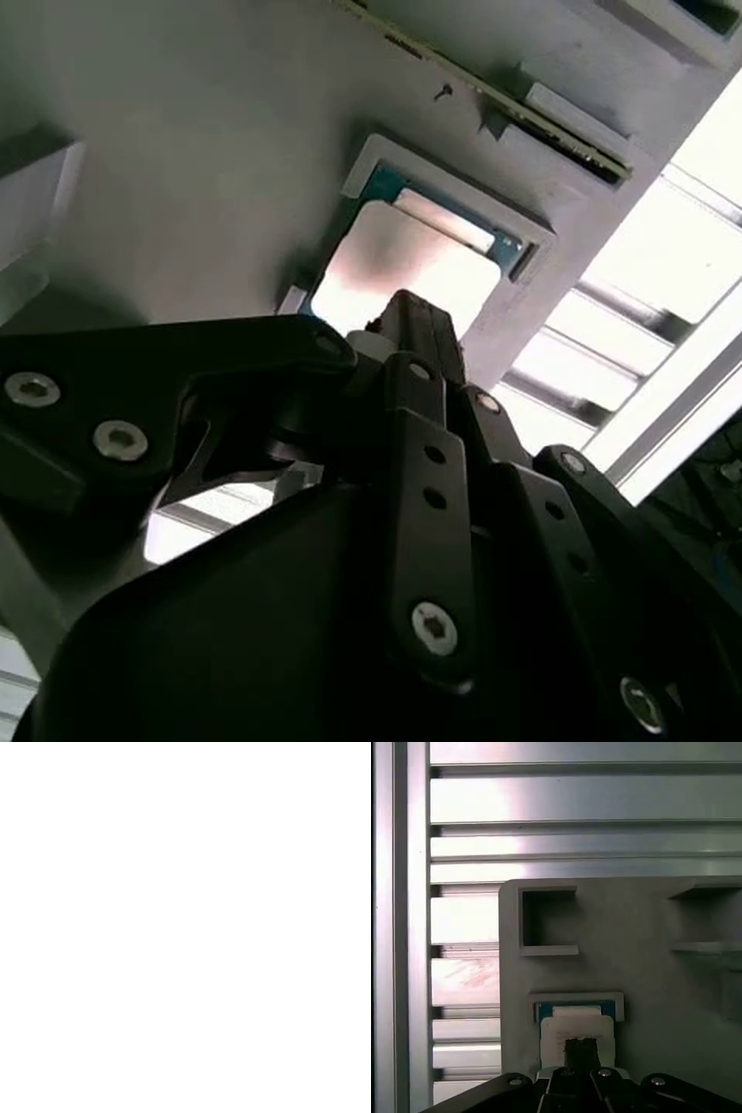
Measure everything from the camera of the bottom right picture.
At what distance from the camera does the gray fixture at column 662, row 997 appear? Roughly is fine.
It's roughly 0.19 meters from the lens.

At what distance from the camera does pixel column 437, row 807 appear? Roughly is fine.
It's roughly 0.20 meters from the lens.

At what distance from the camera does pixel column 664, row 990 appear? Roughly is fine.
It's roughly 0.19 meters from the lens.

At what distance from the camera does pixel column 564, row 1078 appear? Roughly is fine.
It's roughly 0.11 meters from the lens.

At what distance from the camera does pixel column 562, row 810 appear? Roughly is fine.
It's roughly 0.20 meters from the lens.

